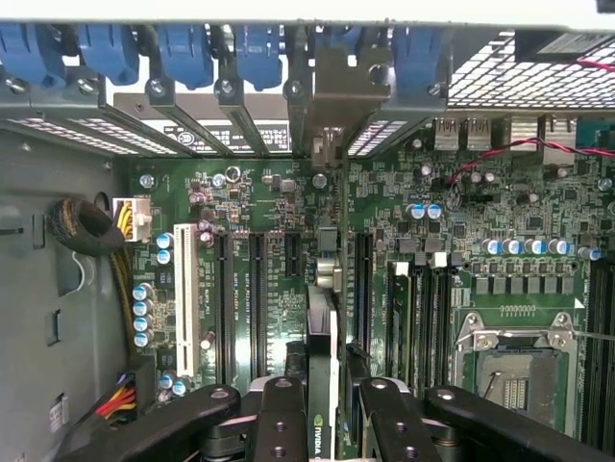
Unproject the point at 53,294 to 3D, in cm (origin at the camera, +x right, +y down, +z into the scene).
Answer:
(-11.1, 2.6, 16.4)

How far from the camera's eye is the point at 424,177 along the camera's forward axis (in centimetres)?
22.1

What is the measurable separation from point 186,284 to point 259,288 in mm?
42

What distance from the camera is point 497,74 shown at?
0.459 feet

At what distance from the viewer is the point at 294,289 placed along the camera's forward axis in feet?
0.738

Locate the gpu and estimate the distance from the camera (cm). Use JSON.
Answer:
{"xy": [324, 337], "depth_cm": 13.2}

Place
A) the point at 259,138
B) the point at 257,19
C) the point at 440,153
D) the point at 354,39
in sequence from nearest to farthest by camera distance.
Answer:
the point at 257,19, the point at 354,39, the point at 259,138, the point at 440,153

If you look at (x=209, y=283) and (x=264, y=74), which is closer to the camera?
(x=264, y=74)

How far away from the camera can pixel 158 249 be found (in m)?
0.221

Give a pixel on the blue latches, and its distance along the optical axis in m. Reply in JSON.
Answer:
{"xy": [182, 54], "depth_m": 0.096}

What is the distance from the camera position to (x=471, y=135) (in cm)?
20.4

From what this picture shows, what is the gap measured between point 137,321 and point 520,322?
22.8 cm

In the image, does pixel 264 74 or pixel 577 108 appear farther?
pixel 577 108

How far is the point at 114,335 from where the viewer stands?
0.214m

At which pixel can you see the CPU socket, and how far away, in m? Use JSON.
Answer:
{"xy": [514, 361], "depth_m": 0.229}

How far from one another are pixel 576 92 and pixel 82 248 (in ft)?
0.731

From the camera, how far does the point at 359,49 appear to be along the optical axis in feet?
0.345

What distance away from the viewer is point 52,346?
6.43 inches

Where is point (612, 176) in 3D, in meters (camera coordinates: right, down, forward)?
(0.184, -0.035, 0.225)

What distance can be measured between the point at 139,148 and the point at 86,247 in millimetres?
56
